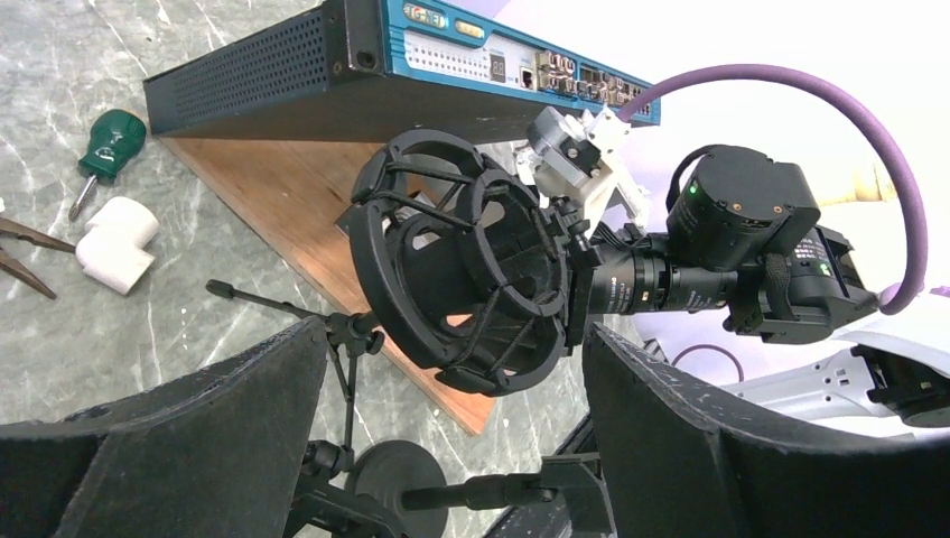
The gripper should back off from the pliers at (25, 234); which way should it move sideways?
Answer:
right
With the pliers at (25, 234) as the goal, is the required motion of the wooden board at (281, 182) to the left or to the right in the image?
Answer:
left
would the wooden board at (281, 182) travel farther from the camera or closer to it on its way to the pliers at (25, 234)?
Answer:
closer
